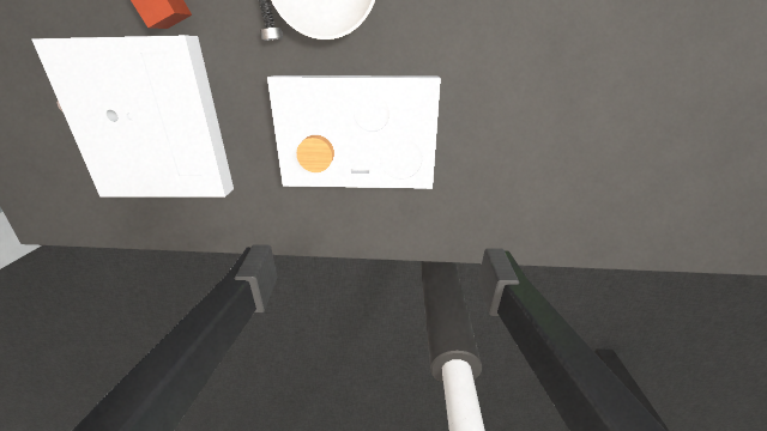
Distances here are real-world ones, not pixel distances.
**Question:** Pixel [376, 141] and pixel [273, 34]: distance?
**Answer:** 16 centimeters.

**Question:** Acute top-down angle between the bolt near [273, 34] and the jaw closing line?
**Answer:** 83°.

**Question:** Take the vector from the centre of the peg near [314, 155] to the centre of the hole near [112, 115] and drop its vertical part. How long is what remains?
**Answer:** 25 centimeters.

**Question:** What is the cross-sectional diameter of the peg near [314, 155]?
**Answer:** 4 centimeters.

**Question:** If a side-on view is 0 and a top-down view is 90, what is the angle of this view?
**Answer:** 63°.

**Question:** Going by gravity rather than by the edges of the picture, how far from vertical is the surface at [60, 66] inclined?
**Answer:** 90°.

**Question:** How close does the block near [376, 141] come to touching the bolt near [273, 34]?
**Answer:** 4 centimeters.

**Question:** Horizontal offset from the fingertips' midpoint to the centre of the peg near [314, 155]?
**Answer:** 10 centimeters.

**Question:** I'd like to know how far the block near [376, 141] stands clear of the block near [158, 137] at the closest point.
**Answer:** 8 centimeters.

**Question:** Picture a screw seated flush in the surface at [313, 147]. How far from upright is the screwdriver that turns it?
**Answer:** 0°.

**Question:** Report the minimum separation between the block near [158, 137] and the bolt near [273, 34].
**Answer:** 8 centimeters.

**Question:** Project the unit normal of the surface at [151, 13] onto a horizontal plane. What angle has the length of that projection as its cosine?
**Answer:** 90°.

